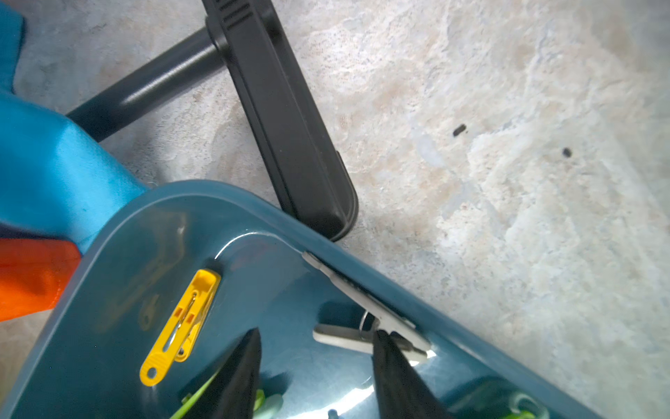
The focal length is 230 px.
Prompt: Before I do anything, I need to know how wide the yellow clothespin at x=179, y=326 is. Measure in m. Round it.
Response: about 0.02m

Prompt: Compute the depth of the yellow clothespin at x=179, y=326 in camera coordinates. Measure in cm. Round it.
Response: about 13cm

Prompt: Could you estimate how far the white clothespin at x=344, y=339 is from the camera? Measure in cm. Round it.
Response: about 12cm

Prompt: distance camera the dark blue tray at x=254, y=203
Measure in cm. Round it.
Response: about 8cm

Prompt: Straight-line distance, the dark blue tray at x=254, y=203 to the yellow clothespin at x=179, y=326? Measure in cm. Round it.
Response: about 10cm

